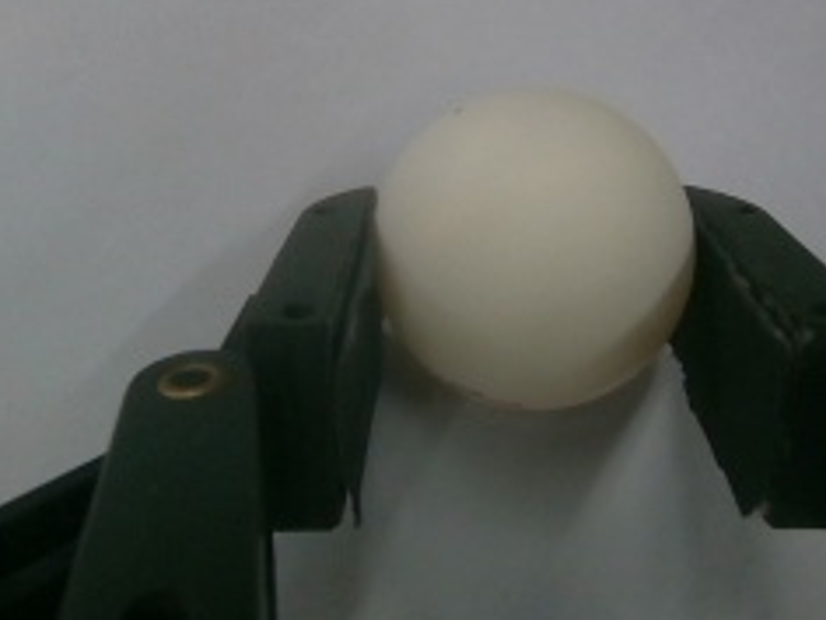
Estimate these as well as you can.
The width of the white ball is 3.3 centimetres.
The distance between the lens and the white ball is 6.9 centimetres.
